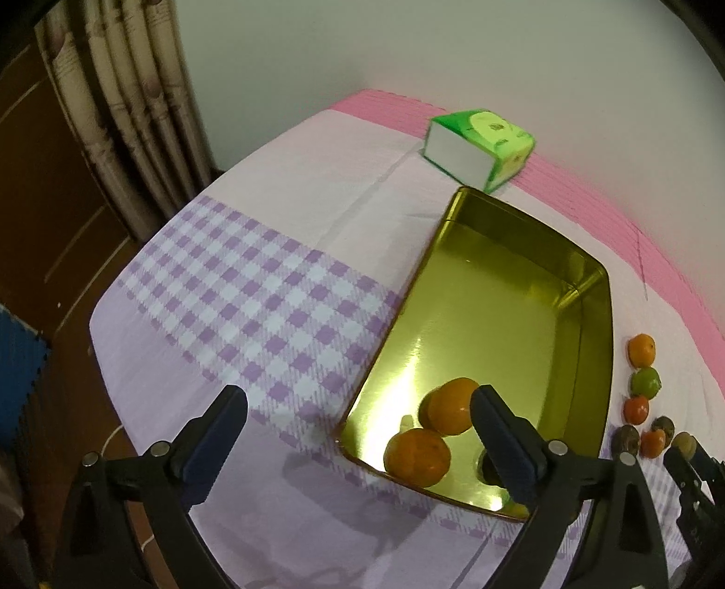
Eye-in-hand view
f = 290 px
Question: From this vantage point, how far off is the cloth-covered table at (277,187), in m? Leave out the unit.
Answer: 0.287

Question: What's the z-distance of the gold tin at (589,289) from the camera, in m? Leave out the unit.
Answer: 0.229

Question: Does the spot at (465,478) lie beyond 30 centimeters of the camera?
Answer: Nope

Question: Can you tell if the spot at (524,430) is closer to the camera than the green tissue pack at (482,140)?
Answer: Yep

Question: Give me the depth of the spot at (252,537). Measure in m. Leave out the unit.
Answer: 0.131

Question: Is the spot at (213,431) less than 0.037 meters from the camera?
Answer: Nope

